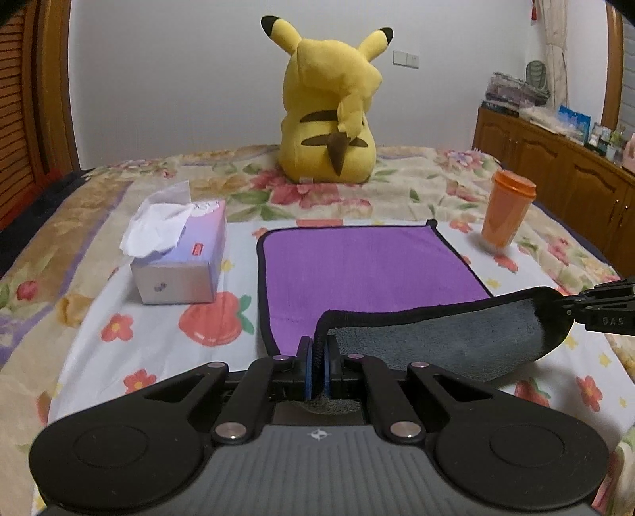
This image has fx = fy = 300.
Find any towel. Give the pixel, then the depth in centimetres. (357, 266), 37.7 cm
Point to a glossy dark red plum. No glossy dark red plum visible
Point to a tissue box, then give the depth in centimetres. (179, 258), 27.4 cm
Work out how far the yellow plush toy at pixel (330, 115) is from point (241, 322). 50.8 cm
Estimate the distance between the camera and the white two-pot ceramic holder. Not in this picture
